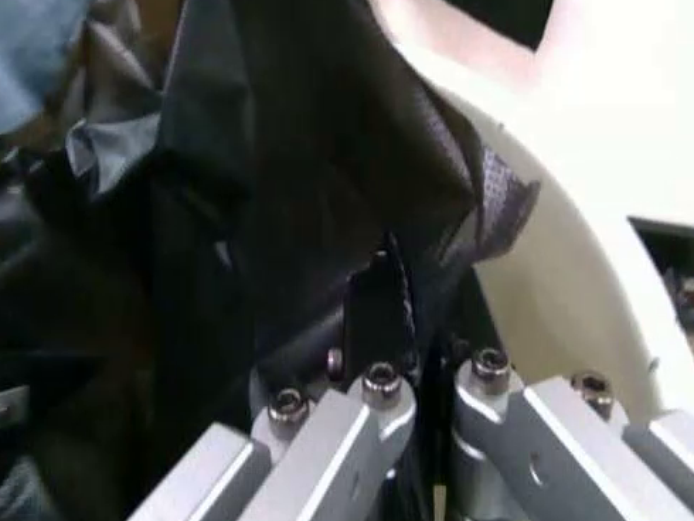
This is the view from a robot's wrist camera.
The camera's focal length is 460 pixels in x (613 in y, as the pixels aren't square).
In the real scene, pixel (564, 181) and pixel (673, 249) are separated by 376 mm, point to point.
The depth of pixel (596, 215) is 187 mm.
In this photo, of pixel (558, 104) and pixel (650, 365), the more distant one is pixel (558, 104).
